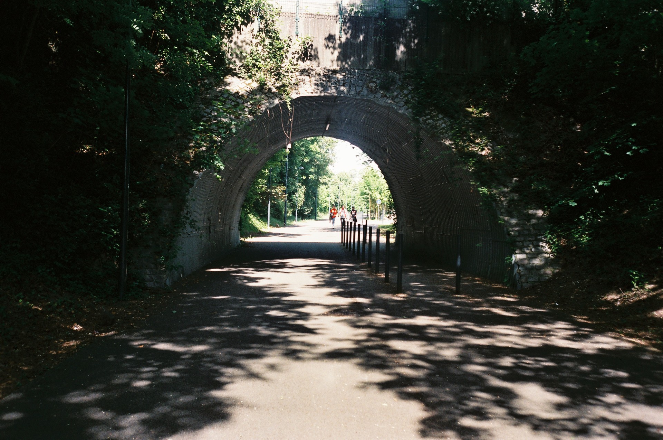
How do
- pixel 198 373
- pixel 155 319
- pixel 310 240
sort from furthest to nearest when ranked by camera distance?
pixel 310 240, pixel 155 319, pixel 198 373

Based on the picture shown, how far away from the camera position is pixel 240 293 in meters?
9.88

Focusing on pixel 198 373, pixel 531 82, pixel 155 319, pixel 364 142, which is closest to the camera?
pixel 198 373

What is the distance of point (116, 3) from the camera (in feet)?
25.2

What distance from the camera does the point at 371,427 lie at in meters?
3.78

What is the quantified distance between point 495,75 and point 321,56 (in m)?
4.85

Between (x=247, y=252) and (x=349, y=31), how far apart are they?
9.47 m

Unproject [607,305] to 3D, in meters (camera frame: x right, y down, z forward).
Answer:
(4.61, 1.42, 8.53)

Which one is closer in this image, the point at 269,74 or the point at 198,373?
the point at 198,373

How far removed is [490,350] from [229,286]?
6303mm

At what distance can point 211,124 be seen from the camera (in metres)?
12.0

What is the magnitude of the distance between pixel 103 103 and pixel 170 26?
1917 mm

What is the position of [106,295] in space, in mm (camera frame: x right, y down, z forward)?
(-3738, 1254, 8477)

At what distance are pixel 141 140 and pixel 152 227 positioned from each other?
167 centimetres

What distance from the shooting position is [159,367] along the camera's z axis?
516 cm

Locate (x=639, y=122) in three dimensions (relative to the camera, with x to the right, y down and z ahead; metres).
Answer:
(5.85, -1.86, 9.70)

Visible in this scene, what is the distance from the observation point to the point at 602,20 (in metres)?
10.6

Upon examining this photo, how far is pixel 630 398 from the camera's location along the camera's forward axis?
4484 mm

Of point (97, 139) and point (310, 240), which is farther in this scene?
point (310, 240)

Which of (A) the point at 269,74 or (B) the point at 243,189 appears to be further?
(B) the point at 243,189

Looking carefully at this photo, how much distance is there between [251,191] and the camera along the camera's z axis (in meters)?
28.7

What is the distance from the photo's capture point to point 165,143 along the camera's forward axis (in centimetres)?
1019

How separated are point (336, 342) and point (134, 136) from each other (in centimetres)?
596
